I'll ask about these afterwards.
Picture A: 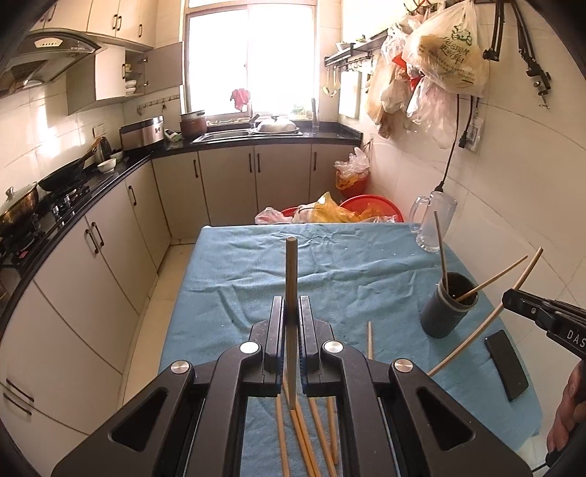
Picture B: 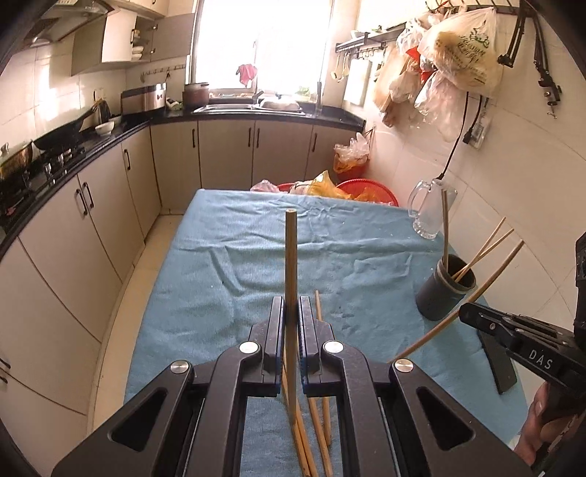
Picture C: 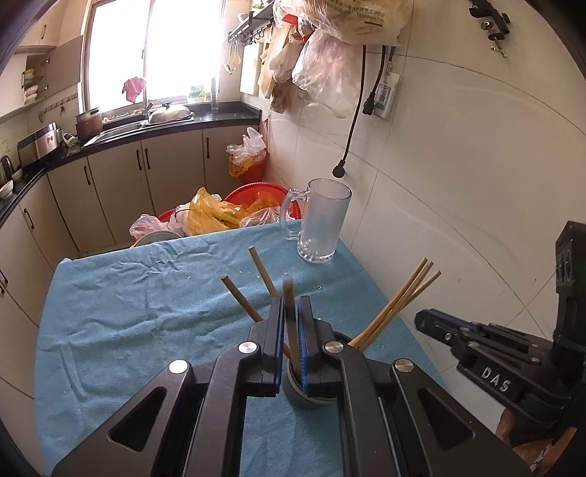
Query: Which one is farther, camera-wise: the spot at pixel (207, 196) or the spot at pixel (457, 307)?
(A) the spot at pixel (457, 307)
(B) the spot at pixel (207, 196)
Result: B
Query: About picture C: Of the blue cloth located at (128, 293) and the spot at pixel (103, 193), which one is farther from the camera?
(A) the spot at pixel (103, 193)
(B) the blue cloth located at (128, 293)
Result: A
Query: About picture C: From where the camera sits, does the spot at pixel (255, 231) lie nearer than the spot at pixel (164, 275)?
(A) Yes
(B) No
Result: B
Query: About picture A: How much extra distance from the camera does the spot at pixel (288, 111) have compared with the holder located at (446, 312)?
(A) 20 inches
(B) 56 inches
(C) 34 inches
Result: B
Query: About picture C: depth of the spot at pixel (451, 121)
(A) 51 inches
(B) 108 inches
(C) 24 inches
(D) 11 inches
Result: D
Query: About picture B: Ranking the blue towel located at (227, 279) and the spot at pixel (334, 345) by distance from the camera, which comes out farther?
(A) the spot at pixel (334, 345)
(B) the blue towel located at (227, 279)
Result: B
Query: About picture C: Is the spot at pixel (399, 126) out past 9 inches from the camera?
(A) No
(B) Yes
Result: B
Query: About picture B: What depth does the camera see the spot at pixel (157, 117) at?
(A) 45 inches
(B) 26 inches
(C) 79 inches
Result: A
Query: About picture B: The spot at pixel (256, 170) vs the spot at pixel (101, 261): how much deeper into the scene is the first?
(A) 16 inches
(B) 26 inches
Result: B
